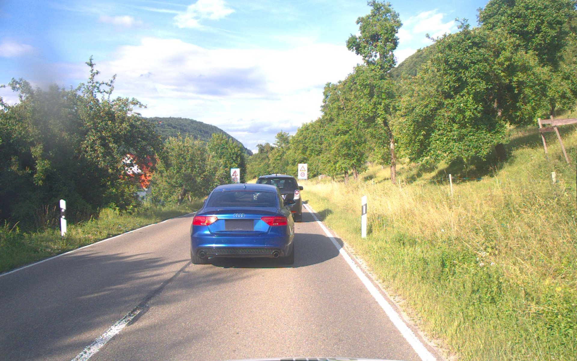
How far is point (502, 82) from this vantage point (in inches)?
781

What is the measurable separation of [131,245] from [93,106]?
518 inches

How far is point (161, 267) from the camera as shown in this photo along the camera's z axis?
837 centimetres

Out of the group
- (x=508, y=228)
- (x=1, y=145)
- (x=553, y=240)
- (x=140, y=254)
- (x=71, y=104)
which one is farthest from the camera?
(x=71, y=104)

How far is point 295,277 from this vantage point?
753 cm

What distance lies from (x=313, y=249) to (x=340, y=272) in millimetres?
2458

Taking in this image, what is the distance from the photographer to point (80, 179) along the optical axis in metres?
21.6

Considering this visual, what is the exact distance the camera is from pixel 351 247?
11.0 metres

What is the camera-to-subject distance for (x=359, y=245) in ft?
35.7

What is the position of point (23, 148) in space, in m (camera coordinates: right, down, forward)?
(-8.31, -0.85, 14.97)

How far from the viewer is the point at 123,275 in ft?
25.4

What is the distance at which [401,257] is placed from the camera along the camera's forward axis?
317 inches

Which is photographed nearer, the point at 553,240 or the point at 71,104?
the point at 553,240

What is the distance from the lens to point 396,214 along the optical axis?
525 inches

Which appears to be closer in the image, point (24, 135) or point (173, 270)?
point (173, 270)

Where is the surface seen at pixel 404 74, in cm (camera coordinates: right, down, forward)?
(515, -458, 2254)

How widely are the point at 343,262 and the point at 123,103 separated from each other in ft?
56.0

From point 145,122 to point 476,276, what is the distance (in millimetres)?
21837

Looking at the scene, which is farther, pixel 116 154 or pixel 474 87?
pixel 116 154

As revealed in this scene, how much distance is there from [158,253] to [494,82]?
51.4 ft

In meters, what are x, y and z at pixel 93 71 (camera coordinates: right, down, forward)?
(-9.05, -4.55, 21.93)

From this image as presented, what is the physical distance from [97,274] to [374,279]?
14.6 ft

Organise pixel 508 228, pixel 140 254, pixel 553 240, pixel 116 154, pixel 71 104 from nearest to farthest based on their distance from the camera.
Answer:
pixel 553 240
pixel 508 228
pixel 140 254
pixel 116 154
pixel 71 104
